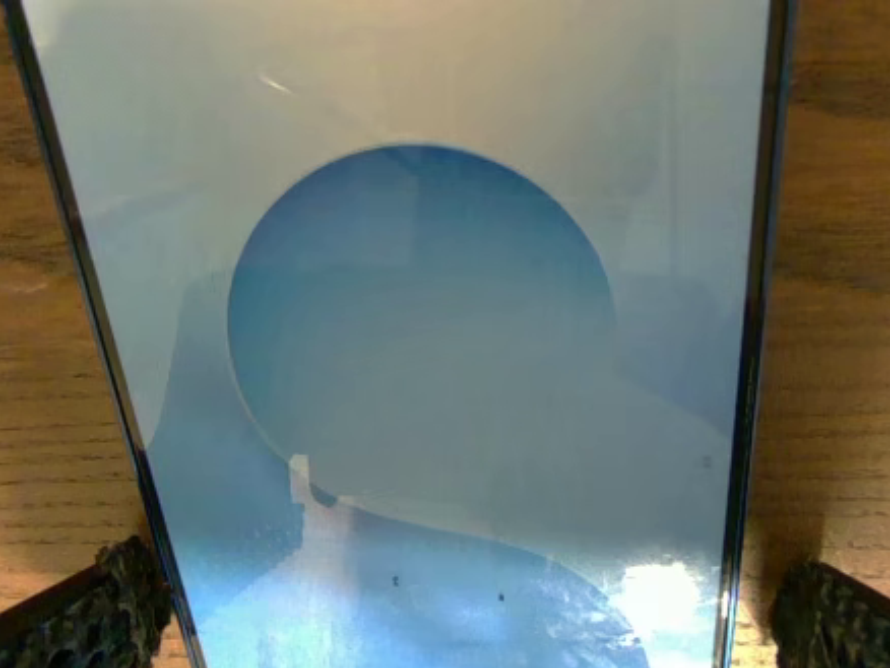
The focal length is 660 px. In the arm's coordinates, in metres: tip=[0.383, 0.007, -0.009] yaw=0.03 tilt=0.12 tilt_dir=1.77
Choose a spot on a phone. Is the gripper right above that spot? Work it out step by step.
Phone: at (415, 204)
Spot straight below the gripper: (462, 599)
Gap right in the picture ≈ -0.004 m
Gap up in the picture ≈ 0.056 m
Picture right, in the arm's axes = (cos(yaw), sin(yaw)) = (cos(0.03), sin(0.03)) = (1.000, 0.030)
Picture up, in the arm's axes = (-sin(yaw), cos(yaw)) = (-0.030, 1.000)
Move = gap right · picture right + gap up · picture up = -0.004 · (1.000, 0.030) + 0.056 · (-0.030, 1.000) = (-0.006, 0.056) m
Goal = tip + move = (0.383, 0.007) + (-0.006, 0.056) = (0.377, 0.063) m
Length of the move = √((-0.006)² + 0.056²) = 0.056 m
Lined up (within 0.02 m)? 0.056 ≥ 0.02, so no
